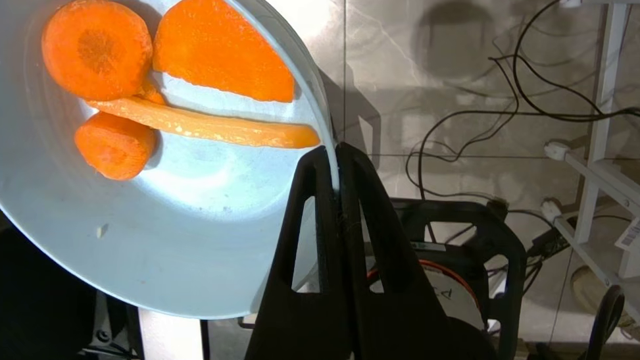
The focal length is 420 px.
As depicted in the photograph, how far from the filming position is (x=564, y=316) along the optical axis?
1289 mm

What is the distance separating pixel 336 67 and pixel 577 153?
2.046 feet

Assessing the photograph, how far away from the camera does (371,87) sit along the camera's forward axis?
1062 mm

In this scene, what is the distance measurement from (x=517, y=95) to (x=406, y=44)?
29.5cm

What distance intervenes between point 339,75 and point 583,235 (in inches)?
26.89

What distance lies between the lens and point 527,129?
107.2cm

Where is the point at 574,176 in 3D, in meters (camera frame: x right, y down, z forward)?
(0.645, -0.011, 1.107)

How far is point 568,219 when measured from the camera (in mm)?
1141

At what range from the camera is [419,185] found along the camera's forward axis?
1.158m

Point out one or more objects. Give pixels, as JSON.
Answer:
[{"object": "light-blue bowl", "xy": [93, 228]}]

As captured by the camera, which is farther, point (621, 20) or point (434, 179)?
point (434, 179)

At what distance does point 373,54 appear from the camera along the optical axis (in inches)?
40.65

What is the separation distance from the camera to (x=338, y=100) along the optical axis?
3.542 ft

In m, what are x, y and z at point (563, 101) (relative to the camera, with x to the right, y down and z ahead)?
(0.578, -0.189, 1.034)

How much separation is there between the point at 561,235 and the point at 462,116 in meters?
0.423

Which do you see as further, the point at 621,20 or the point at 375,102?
the point at 375,102

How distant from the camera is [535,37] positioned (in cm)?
98.8
